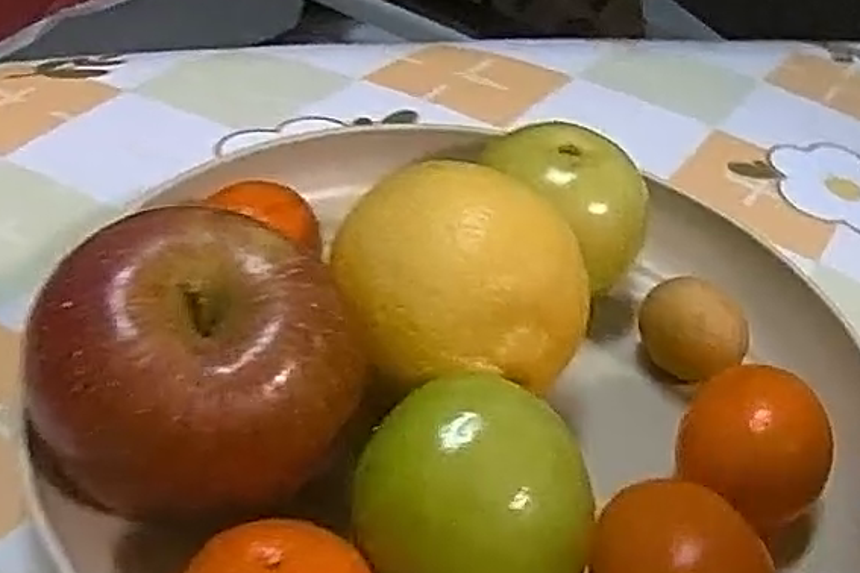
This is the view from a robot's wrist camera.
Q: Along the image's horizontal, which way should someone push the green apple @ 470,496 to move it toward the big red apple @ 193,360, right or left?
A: Left.
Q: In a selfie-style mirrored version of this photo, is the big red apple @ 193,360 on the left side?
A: No.
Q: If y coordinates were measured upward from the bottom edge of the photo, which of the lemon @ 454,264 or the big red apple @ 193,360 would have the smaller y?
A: The big red apple.
